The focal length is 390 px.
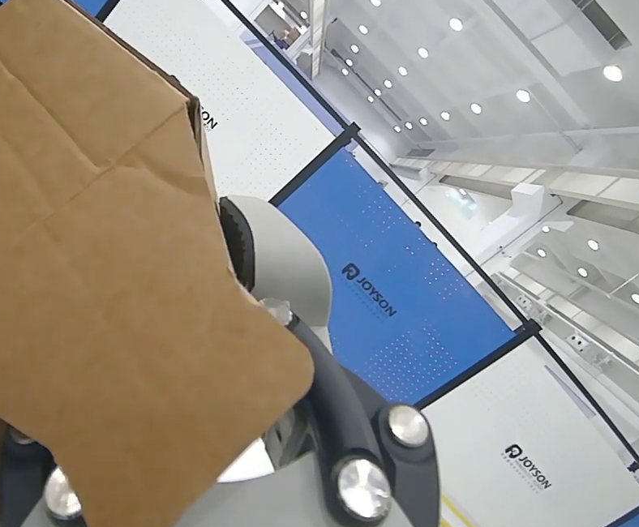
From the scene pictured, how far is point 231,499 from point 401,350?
2500 mm

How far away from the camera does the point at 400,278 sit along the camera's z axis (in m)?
2.341

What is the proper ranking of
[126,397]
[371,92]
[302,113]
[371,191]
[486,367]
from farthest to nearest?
[371,92] > [486,367] > [371,191] > [302,113] > [126,397]

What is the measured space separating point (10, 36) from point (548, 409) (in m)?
2.871

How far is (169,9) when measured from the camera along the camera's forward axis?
63.21 inches

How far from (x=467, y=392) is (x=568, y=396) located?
51.1 cm

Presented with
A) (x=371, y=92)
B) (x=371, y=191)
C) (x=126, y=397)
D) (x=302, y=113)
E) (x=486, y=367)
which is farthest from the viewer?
(x=371, y=92)

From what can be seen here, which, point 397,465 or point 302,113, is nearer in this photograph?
point 397,465

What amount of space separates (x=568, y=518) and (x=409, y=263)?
69.79 inches

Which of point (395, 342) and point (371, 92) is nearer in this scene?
point (395, 342)

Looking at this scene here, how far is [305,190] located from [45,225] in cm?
206.8

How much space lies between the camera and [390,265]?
2314mm

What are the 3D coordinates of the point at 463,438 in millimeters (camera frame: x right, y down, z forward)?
(794, 986, 2594)

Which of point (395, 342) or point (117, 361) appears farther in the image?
point (395, 342)

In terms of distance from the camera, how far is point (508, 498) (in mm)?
2671

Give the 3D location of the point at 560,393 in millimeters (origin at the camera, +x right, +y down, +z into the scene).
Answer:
(1270, 686, 2465)

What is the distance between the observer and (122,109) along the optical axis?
0.247ft

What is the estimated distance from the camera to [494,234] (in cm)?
668.8

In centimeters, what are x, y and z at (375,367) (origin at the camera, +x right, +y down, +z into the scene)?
(30.2, 60.1, 252.1)

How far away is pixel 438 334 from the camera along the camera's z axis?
7.977 feet

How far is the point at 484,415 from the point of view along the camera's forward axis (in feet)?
8.343

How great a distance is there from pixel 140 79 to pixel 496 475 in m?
3.026

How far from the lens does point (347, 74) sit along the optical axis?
635.4cm
